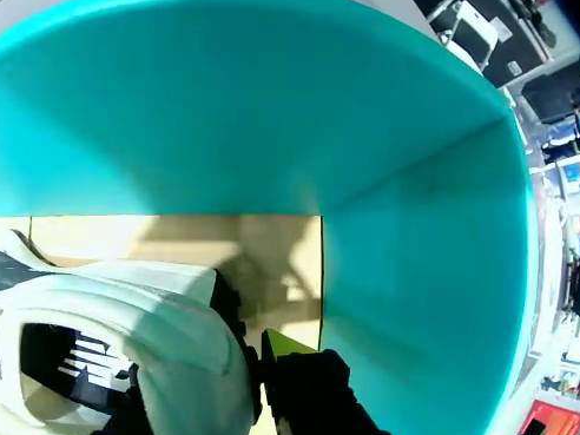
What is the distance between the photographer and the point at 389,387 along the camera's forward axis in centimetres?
8.5

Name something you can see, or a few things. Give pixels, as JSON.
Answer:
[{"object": "white shoe", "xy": [118, 312]}]

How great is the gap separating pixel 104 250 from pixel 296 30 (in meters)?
0.16

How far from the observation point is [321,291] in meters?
0.16

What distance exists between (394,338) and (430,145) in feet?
0.25

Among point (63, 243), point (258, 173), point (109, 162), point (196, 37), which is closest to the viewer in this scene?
point (196, 37)

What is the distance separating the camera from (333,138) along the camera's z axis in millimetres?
65

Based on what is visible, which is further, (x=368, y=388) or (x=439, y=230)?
(x=368, y=388)

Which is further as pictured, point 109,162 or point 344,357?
point 344,357

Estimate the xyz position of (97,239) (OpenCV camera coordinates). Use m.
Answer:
(-0.120, 0.012, 0.122)

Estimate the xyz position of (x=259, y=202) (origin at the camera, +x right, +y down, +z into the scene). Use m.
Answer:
(-0.015, -0.008, 0.128)

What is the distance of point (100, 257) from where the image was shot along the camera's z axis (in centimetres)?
12.2

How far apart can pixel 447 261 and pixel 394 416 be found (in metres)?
0.07

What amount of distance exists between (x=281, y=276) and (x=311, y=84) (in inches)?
5.06

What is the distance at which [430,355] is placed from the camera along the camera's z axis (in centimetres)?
6.8

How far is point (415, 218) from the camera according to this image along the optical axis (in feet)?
0.28

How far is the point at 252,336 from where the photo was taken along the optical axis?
14.5cm

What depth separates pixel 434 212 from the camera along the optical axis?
3.05 inches
